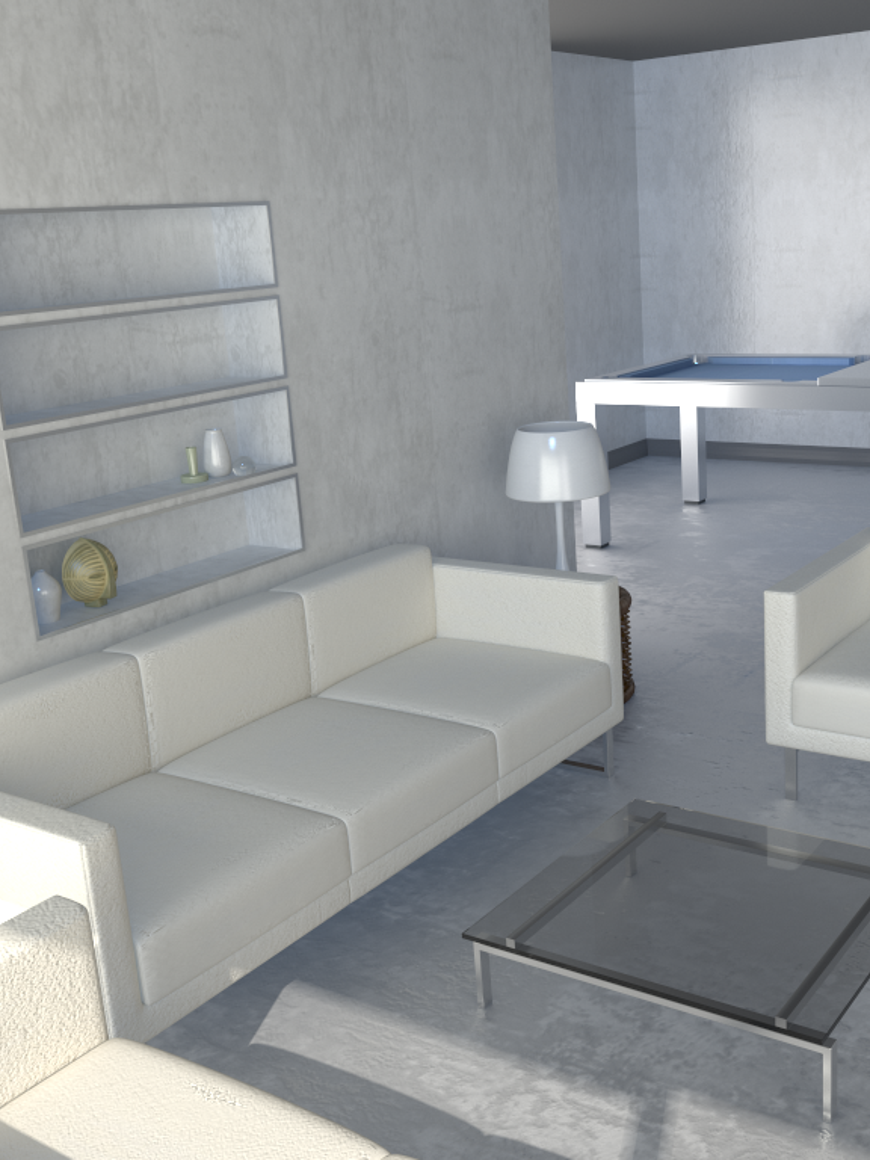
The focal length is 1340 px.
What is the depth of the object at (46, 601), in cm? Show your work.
Edge pixels: (40, 569), (49, 624)
Real size ≈ 13.9 cm
Apparent size = √((49 − 40)² + (624 − 569)²) = 56 px
Depth = focal length × real size / apparent size = 1340 × 13.9 / 56 = 332.6 cm
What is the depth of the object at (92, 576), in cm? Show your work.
Edge pixels: (88, 538), (88, 607)
Real size ≈ 17.4 cm
Apparent size = 607 − 538 = 69 px
Depth = focal length × real size / apparent size = 1340 × 17.4 / 69 = 337.9 cm
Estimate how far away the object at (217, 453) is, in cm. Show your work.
Edge pixels: (209, 428), (220, 477)
Real size ≈ 14.0 cm
Apparent size = √((220 − 209)² + (477 − 428)²) = 50 px
Depth = focal length × real size / apparent size = 1340 × 14.0 / 50 = 375.2 cm
